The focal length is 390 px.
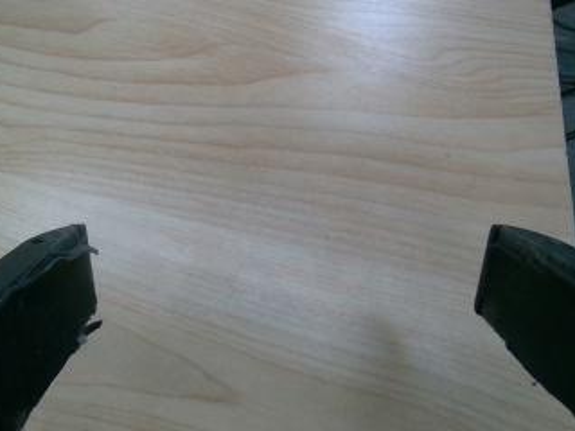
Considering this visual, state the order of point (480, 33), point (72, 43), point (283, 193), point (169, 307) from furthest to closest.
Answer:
1. point (480, 33)
2. point (72, 43)
3. point (283, 193)
4. point (169, 307)

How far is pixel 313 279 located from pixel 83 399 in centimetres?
7.4

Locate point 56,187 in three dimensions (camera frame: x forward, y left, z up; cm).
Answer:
(12.9, 8.0, 1.0)

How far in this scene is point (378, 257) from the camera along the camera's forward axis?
13.1 centimetres

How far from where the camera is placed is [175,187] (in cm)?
13.4

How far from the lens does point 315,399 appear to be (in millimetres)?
110

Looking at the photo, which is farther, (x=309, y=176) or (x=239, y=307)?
(x=309, y=176)

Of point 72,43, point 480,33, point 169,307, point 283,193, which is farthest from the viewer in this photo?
point 480,33

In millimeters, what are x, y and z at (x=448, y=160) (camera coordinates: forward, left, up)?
(152, -60, 21)

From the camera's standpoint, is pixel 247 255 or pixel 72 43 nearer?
pixel 247 255

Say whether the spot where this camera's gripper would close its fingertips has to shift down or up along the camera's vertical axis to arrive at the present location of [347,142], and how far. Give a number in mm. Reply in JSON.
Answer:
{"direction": "up", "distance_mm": 34}

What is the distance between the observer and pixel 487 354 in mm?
121

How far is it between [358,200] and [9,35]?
0.16m

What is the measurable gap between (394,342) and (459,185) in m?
0.06

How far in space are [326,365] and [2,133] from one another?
0.14 metres

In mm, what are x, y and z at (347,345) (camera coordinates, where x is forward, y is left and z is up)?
(117, -18, -39)

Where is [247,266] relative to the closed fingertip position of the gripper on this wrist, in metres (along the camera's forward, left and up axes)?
(0.012, 0.012, -0.010)

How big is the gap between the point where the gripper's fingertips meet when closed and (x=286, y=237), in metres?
0.02

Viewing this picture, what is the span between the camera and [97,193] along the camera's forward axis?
0.426 ft

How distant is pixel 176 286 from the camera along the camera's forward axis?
0.12 m

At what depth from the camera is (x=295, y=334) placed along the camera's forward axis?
0.12 metres

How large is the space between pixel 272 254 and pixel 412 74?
0.10 meters

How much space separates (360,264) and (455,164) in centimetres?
5.7

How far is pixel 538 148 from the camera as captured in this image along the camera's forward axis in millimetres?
159

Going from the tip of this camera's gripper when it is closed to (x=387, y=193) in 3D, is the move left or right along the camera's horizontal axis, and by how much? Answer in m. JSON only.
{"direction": "right", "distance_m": 0.036}

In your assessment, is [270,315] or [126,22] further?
[126,22]

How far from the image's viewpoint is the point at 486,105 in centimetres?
16.7
